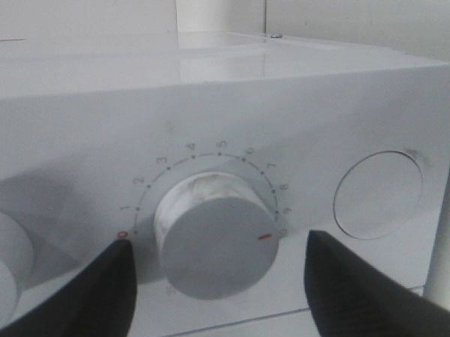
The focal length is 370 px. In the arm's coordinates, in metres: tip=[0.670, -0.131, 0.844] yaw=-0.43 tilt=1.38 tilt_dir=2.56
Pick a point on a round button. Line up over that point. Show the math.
Round button: pixel (379, 195)
Spot straight below the gripper: (211, 263)
Gap right in the picture ≈ -0.005 m (as if seen from straight overhead; perspective puts the point's pixel right of the landing spot)
Gap up in the picture ≈ 0.018 m
Picture right, in the arm's axes = (cos(yaw), sin(yaw)) = (cos(-0.43), sin(-0.43)) = (0.909, -0.417)
Picture up, in the arm's axes = (-sin(yaw), cos(yaw)) = (0.417, 0.909)
Move = gap right × picture right + gap up × picture up = -0.005 × (0.909, -0.417) + 0.018 × (0.417, 0.909) = (0.003, 0.018) m
Target = tip + move = (0.670, -0.131) + (0.003, 0.018) = (0.673, -0.113) m
Length of the move = √(0.003² + 0.018²) = 0.018 m
Lined up to begin with (within 0.02 m)? 0.018 < 0.02, so yes
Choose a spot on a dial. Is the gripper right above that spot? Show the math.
Dial: pixel (214, 239)
Spot straight below the gripper: (211, 263)
Gap right in the picture ≈ 0.008 m
Gap up in the picture ≈ 0.011 m
Picture right, in the arm's axes = (cos(yaw), sin(yaw)) = (cos(-0.43), sin(-0.43)) = (0.909, -0.417)
Picture up, in the arm's axes = (-sin(yaw), cos(yaw)) = (0.417, 0.909)
Move = gap right × picture right + gap up × picture up = 0.008 × (0.909, -0.417) + 0.011 × (0.417, 0.909) = (0.012, 0.007) m
Target = tip + move = (0.670, -0.131) + (0.012, 0.007) = (0.682, -0.124) m
Length of the move = √(0.012² + 0.007²) = 0.014 m
Lined up (within 0.02 m)? 0.014 < 0.02, so yes
